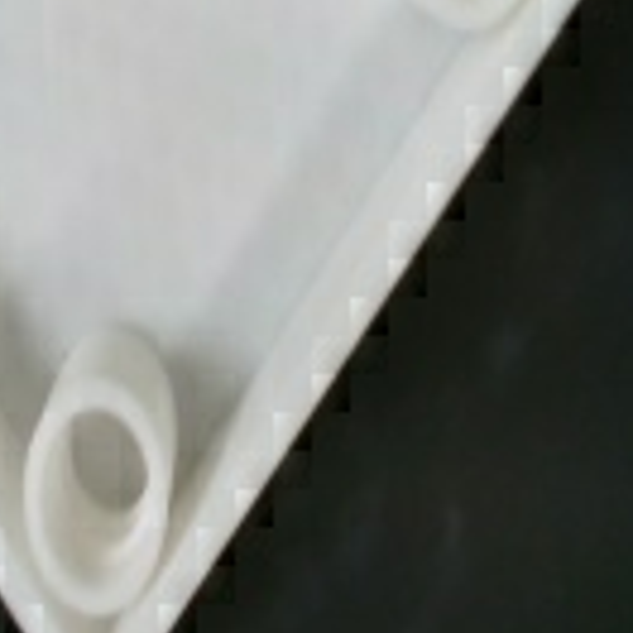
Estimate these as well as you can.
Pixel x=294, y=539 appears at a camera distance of 0.213 m.
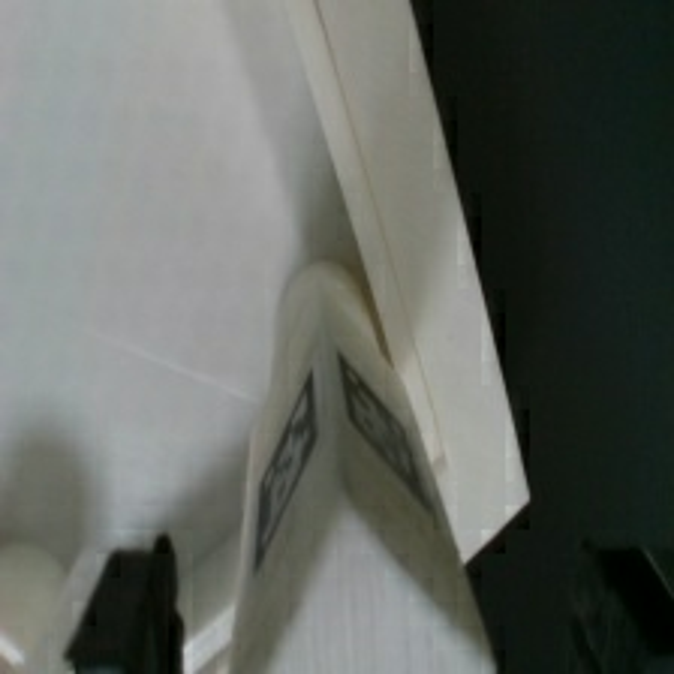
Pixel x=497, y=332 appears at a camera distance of 0.166 m.
